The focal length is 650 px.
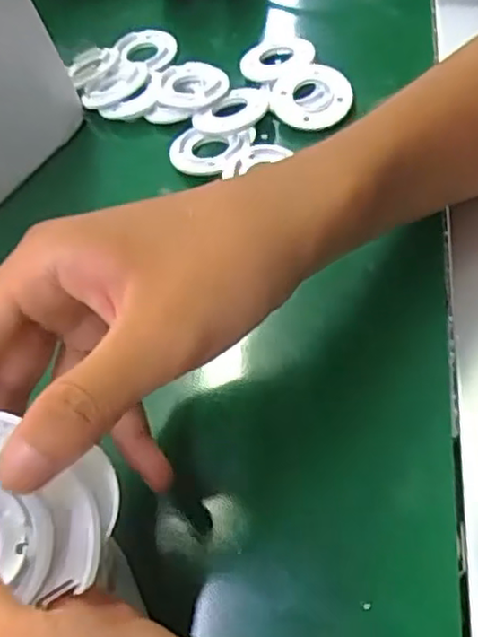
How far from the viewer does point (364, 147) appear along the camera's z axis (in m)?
0.23

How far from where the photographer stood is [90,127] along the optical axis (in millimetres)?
401

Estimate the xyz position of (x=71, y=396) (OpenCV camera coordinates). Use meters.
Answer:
(-0.044, 0.021, 0.179)

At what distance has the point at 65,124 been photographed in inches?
15.58

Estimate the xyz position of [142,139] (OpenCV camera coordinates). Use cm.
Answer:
(-5.6, -10.5, 39.3)

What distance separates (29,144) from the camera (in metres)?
0.38

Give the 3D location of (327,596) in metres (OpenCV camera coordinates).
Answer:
(0.033, 0.101, 0.233)

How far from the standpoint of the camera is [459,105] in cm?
25.6

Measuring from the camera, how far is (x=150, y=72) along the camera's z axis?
15.89 inches

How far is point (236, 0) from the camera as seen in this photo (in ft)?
1.60

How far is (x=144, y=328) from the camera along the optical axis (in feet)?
0.59

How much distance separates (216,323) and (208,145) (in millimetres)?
209

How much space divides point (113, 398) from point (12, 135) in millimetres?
246

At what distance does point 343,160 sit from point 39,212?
0.712ft

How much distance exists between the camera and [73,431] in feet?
0.59
